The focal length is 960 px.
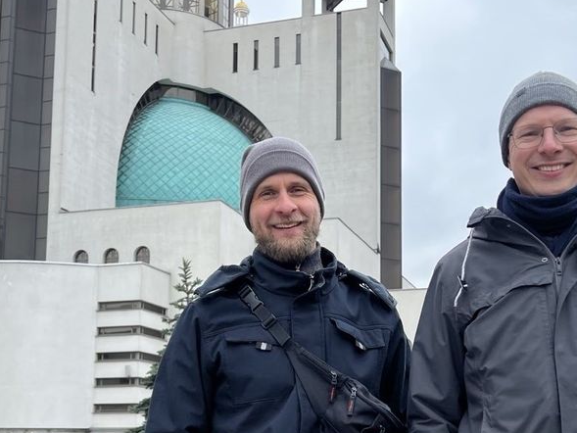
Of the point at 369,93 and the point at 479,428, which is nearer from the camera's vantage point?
the point at 479,428

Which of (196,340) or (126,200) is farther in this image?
(126,200)

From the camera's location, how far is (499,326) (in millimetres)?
2611

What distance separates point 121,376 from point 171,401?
41.3m

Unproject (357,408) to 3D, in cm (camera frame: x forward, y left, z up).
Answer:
(277, -20, -56)

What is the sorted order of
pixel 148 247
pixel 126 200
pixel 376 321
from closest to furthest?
1. pixel 376 321
2. pixel 148 247
3. pixel 126 200

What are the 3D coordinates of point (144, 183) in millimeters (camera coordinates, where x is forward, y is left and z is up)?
(54281, 8024, 1807)

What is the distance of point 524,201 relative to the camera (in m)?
2.75

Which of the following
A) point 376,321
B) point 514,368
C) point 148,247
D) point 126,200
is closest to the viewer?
point 514,368

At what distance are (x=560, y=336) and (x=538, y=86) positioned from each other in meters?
0.78

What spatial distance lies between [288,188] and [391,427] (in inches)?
33.4

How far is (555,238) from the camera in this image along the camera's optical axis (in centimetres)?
277

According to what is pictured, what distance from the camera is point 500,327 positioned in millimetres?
2611

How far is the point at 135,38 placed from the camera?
54.0 metres

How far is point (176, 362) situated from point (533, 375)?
3.51ft

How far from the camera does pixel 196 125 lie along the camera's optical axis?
5687 centimetres

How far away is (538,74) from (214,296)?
47.4 inches

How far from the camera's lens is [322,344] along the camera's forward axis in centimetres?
294

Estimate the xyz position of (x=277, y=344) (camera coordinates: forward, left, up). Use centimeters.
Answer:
(290, 3, -39)

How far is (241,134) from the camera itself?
198 ft

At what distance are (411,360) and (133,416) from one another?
140 ft

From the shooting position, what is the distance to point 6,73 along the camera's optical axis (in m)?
47.2

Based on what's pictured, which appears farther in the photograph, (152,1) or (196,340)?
(152,1)
